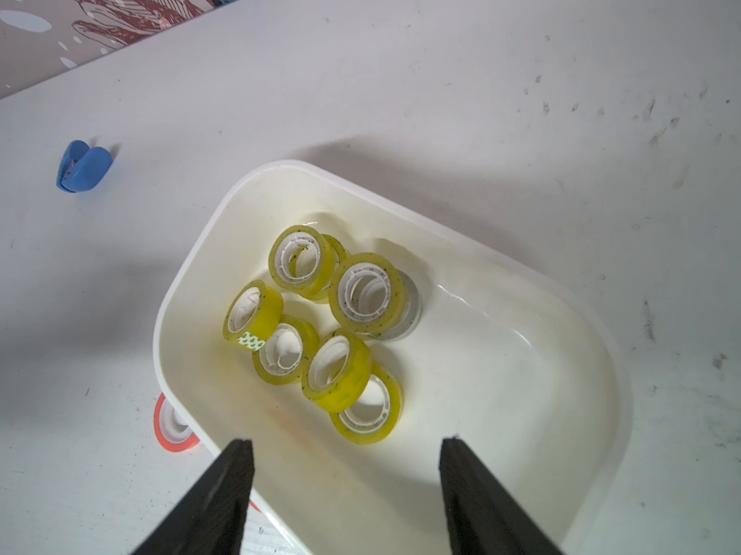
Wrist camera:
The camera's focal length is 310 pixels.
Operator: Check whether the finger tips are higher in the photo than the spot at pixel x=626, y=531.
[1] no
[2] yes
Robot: 2
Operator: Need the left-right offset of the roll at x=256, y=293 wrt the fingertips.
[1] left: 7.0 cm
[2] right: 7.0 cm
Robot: 1
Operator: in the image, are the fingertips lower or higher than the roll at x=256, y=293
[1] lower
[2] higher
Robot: 1
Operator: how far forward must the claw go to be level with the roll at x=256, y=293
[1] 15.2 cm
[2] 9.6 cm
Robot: 1
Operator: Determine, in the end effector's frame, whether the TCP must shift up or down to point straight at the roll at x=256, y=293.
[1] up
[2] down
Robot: 2
